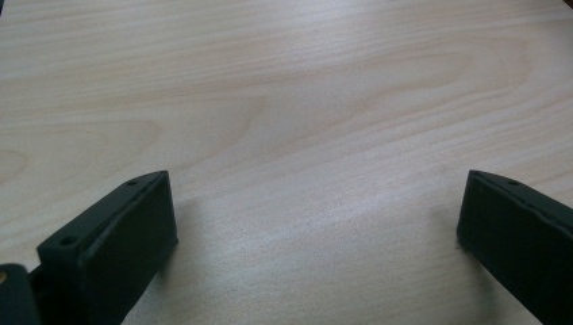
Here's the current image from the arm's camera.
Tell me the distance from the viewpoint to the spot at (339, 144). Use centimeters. ~13.0 centimeters
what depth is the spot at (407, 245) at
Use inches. ~4.4 inches
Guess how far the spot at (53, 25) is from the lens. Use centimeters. ~15.4 centimeters
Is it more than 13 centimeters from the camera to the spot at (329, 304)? no
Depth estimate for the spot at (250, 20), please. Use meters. ~0.162 meters
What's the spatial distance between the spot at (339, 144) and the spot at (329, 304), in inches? ~2.5 inches
